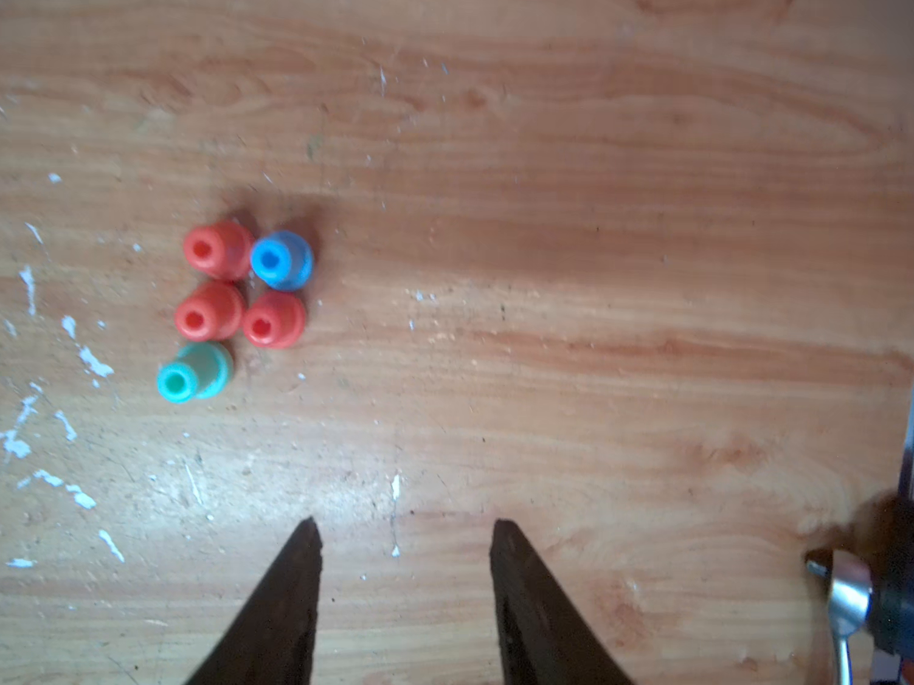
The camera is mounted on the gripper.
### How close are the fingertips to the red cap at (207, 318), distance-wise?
around 0.123m

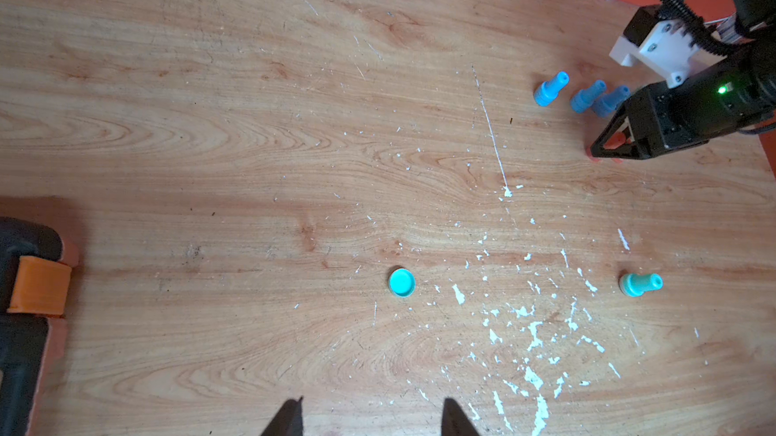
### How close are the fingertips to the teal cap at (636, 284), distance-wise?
around 0.405m

